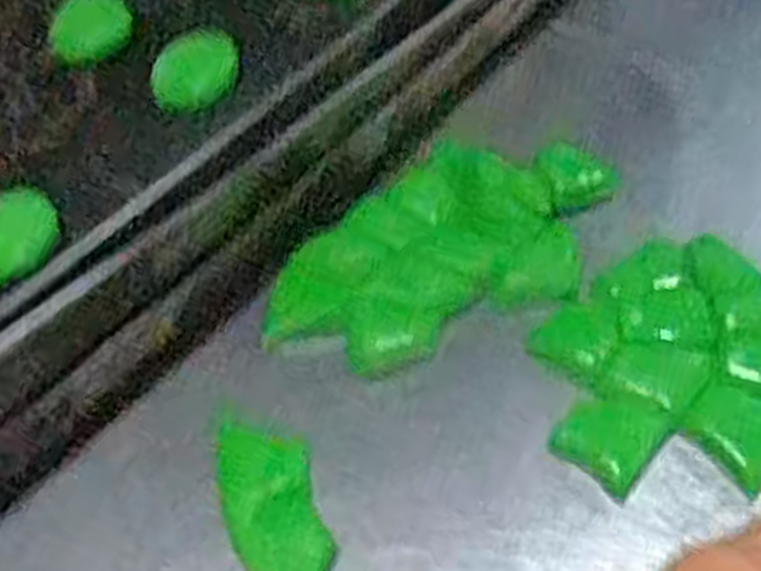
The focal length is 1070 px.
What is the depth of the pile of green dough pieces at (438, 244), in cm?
64.3
